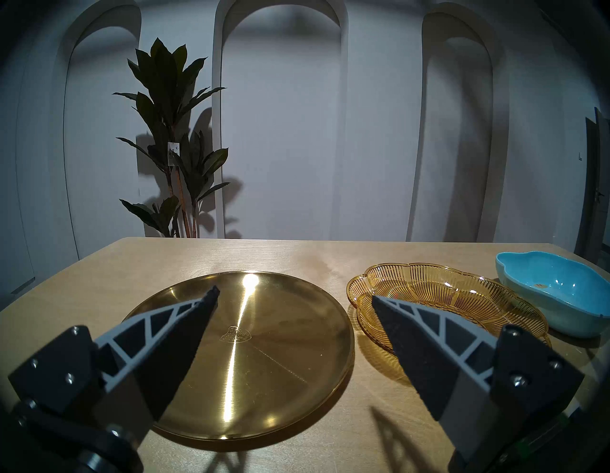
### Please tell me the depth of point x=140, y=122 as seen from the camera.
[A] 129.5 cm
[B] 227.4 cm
A

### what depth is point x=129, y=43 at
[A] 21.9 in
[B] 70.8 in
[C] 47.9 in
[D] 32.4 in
C

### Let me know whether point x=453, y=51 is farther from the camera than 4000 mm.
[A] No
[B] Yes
A

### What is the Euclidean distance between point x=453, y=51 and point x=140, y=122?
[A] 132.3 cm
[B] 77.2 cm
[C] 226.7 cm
C

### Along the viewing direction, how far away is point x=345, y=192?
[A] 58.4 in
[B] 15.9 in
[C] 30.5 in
A

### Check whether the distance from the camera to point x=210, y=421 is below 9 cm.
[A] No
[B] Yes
A

